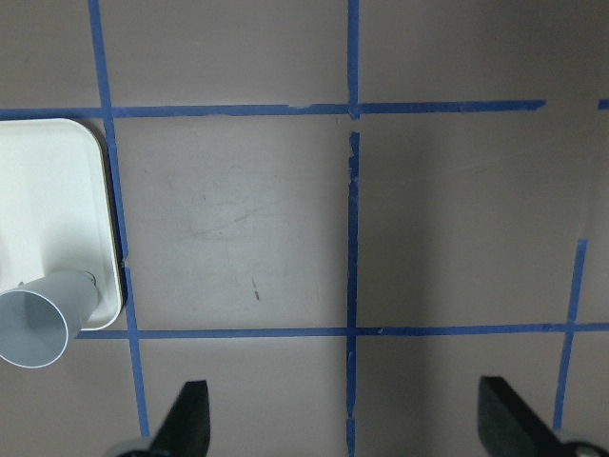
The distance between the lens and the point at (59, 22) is 40.5 cm.
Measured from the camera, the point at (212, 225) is 45.5 cm away.
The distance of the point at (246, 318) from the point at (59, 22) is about 34.0 cm.
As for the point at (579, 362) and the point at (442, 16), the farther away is the point at (579, 362).
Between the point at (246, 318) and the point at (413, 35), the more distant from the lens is the point at (246, 318).
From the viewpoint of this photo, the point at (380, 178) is 44.3 cm away.
